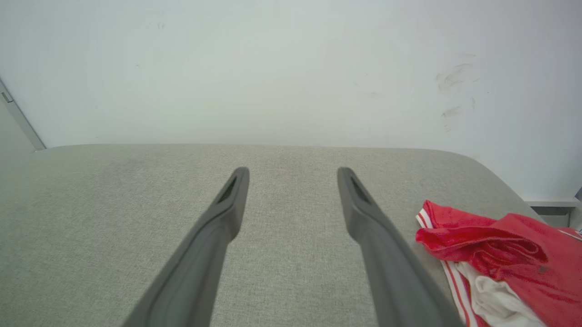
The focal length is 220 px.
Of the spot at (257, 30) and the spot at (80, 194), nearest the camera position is the spot at (80, 194).
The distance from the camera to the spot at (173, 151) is 0.493 m.
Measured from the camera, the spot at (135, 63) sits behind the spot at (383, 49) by 0.084 m.
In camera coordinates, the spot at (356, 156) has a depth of 0.447 m.
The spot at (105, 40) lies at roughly 0.588 m from the camera.
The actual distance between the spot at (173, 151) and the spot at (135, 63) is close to 0.331 m.
